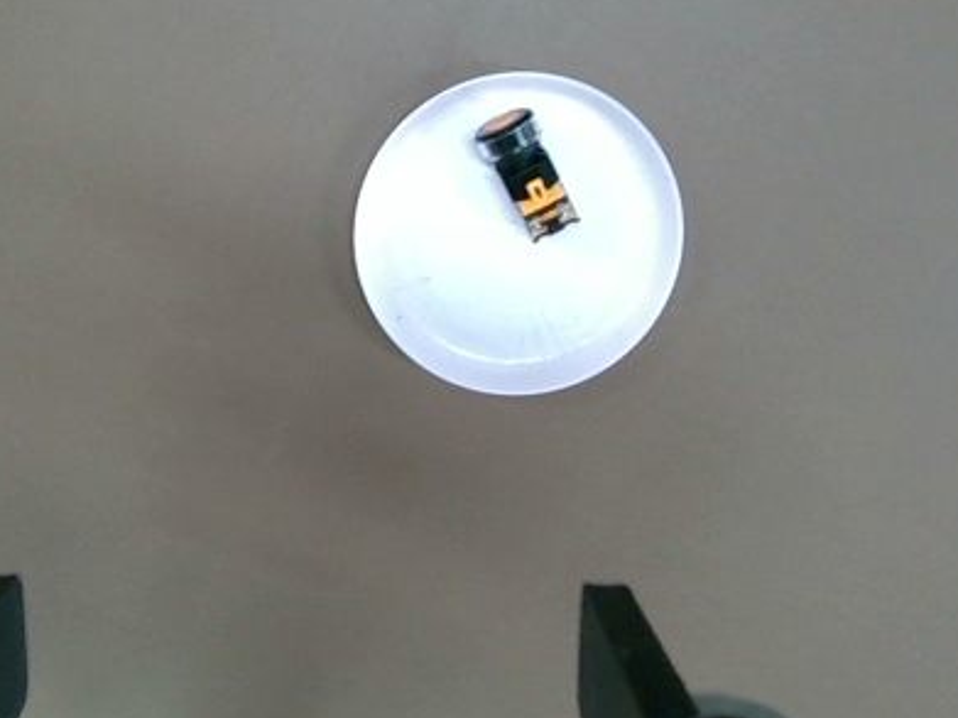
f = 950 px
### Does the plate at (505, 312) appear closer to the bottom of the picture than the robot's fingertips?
No.

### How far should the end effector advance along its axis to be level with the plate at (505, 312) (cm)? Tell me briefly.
39.3cm from the fingertips.

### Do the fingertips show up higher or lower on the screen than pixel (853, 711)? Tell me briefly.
In the image, the fingertips appear higher than pixel (853, 711).

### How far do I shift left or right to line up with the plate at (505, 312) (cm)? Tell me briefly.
Should be 9.2cm right.

